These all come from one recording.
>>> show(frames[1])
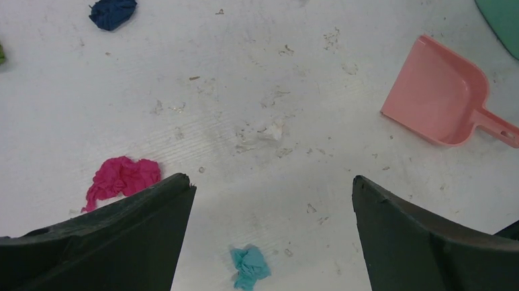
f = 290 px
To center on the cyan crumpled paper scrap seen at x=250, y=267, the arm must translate left.
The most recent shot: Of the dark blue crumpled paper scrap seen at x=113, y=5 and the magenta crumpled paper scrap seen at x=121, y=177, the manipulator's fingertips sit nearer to the magenta crumpled paper scrap.
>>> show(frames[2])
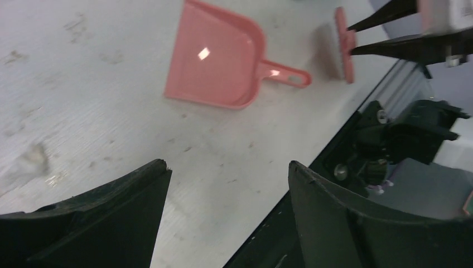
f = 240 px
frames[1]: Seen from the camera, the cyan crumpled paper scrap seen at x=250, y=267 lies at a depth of 32.3 cm.
